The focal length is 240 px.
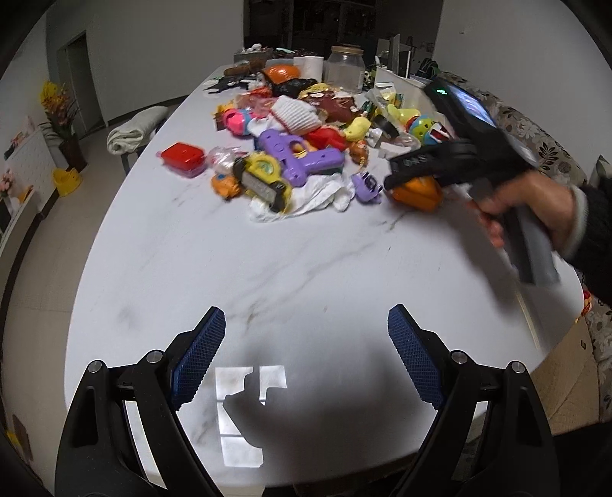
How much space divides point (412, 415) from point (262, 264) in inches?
7.11

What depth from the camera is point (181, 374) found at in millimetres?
65

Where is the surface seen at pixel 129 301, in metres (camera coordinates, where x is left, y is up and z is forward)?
(0.169, -0.051, 0.173)

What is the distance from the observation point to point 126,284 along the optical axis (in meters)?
0.18

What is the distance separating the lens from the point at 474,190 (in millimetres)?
178

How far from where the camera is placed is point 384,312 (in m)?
0.18

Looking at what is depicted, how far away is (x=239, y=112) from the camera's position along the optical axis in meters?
0.33

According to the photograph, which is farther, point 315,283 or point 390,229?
point 390,229

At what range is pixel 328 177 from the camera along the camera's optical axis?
24.4 centimetres

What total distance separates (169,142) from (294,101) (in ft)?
0.83

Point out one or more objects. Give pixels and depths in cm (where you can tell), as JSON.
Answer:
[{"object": "paper roll", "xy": [312, 67], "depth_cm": 52.4}, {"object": "glass jar", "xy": [346, 69]}, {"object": "table", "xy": [268, 252], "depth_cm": 21.7}, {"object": "floral sofa", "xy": [543, 145]}, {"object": "orange case", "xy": [417, 193], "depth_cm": 24.3}, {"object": "purple toy gun", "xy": [302, 157], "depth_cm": 26.7}]

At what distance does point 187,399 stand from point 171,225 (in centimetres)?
21.4

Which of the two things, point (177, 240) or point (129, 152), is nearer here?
point (177, 240)

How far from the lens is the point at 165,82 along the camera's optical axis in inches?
88.80

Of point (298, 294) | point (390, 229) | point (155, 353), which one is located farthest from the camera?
point (390, 229)

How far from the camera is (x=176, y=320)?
169 mm

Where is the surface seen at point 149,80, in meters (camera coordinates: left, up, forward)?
(2.250, 2.388, 2.113)

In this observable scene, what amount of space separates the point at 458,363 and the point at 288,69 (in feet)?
2.21
